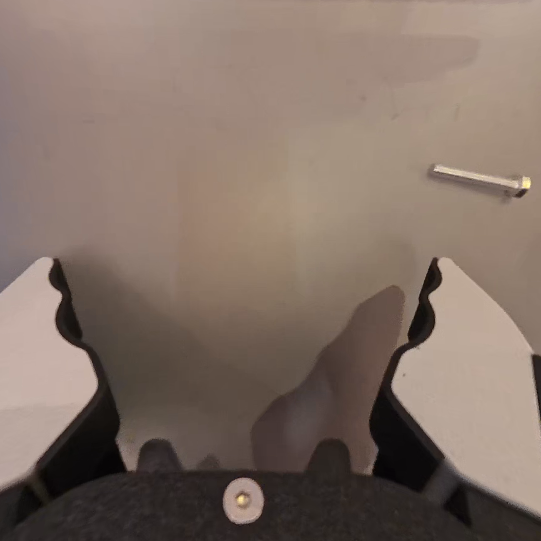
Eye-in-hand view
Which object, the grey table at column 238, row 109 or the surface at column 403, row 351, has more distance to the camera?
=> The grey table at column 238, row 109.
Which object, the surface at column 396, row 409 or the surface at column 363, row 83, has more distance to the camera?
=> The surface at column 363, row 83.
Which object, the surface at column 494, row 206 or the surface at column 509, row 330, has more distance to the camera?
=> The surface at column 494, row 206.
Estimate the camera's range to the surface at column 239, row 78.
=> 15.4 centimetres.
